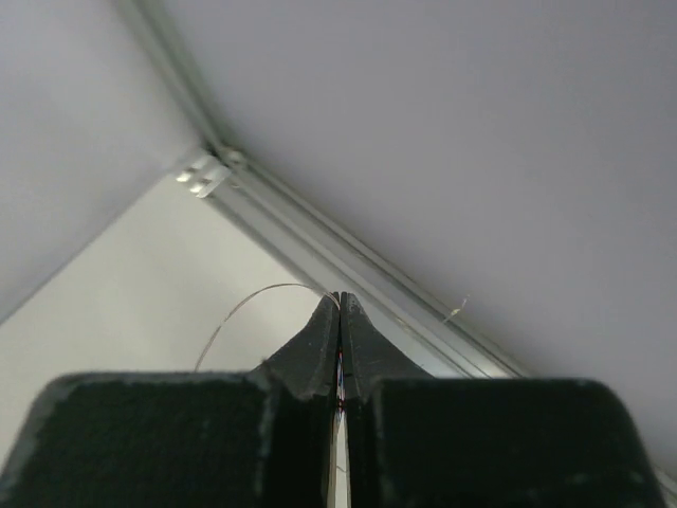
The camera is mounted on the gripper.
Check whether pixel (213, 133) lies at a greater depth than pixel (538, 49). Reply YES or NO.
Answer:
YES.
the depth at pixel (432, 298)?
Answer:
About 0.468 m.
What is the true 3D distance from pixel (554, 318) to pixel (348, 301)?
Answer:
About 0.243 m.
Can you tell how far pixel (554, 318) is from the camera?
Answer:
About 0.315 m.
